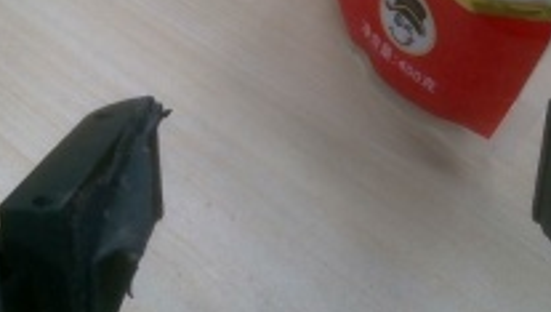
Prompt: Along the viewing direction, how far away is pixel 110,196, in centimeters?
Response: approx. 7.8 centimetres

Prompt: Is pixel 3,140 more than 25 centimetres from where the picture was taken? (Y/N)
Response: N

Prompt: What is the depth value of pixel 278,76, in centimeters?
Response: approx. 19.4 centimetres

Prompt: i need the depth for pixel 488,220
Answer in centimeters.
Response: approx. 17.3 centimetres

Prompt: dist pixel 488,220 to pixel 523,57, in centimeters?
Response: approx. 5.2 centimetres

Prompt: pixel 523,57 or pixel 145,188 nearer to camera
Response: pixel 145,188

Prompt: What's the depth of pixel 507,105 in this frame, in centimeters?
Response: approx. 16.2 centimetres

